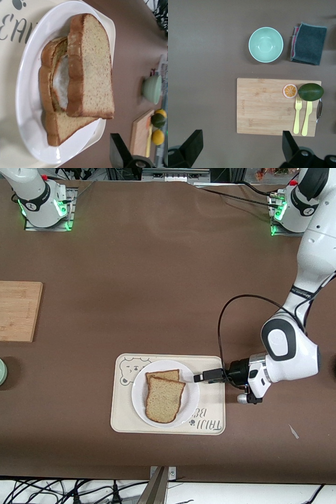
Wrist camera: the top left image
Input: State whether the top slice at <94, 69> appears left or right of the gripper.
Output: right
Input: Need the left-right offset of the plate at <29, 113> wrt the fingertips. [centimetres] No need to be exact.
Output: left by 3 cm
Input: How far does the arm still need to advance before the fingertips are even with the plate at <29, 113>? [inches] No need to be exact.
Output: 2 in
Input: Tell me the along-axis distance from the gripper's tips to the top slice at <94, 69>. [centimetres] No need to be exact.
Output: 9 cm
